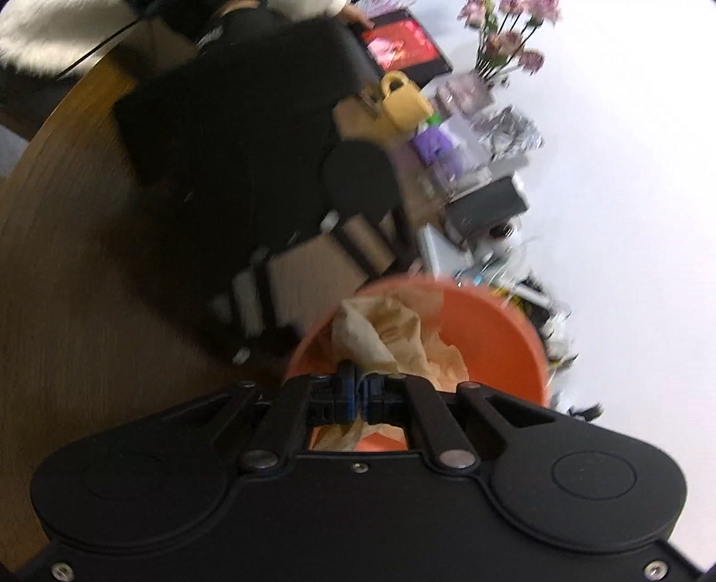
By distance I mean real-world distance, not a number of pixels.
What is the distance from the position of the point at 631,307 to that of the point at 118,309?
2.657 feet

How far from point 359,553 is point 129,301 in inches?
7.35

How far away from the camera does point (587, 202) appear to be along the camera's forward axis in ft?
2.169

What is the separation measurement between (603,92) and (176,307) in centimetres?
113.1

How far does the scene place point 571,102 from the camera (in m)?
0.730

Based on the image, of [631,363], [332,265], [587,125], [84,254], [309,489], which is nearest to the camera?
[309,489]

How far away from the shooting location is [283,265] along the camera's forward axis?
281mm

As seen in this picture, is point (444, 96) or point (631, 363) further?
point (444, 96)

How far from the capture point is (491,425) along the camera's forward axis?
2.61 inches

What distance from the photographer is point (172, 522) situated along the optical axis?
0.035 metres

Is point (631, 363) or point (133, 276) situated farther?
point (631, 363)

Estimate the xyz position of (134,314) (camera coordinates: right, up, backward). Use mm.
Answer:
(-131, -14, -162)

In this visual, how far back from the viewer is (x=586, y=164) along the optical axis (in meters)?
0.677

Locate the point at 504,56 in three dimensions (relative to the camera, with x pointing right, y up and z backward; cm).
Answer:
(43.1, 69.9, -74.9)

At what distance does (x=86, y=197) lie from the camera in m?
0.152

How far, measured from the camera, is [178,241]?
0.203 m

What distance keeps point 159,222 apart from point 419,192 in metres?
0.568

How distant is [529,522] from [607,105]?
107.6cm

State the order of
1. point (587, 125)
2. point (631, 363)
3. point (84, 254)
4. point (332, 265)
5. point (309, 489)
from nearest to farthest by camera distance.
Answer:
point (309, 489), point (84, 254), point (332, 265), point (631, 363), point (587, 125)

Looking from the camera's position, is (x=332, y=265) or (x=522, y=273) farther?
(x=522, y=273)

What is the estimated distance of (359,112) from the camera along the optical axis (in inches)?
23.59

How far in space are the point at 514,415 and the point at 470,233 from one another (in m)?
0.626

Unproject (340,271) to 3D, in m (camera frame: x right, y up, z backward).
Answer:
(-0.020, 0.020, -0.346)
